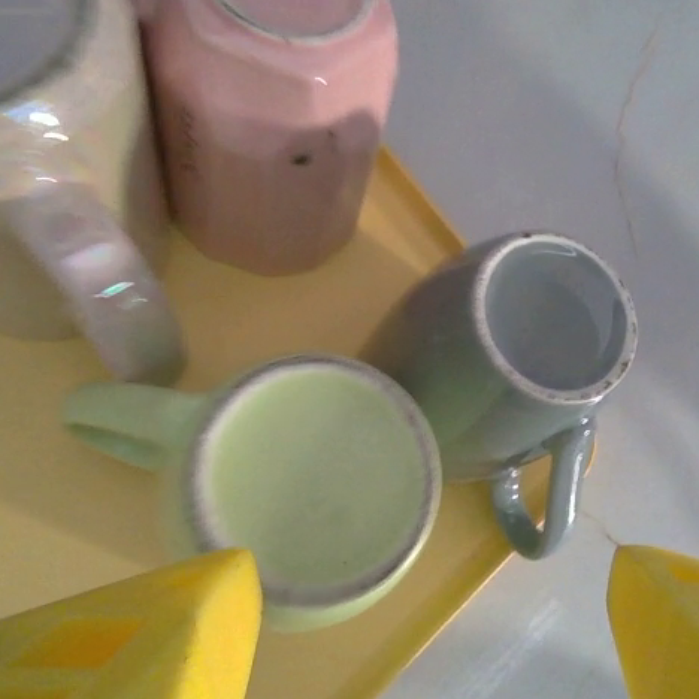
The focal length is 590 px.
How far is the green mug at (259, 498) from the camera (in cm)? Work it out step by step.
True size ≈ 5.7 cm
Endpoints: (243, 376), (278, 631)
Size in pixels = sqrt((278 - 243)^2 + (631 - 376)^2) = 257 px
Distance from the camera = focal length * true size / size in pixels = 590 * 5.7 / 257 = 13.1 cm
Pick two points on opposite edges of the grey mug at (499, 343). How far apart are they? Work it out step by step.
True size ≈ 7.1 cm
Endpoints: (432, 275), (593, 439)
Size in pixels = sqrt((593 - 432)^2 + (439 - 275)^2) = 230 px
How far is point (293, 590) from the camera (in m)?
0.125
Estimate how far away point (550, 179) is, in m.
0.315
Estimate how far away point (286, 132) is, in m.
0.169
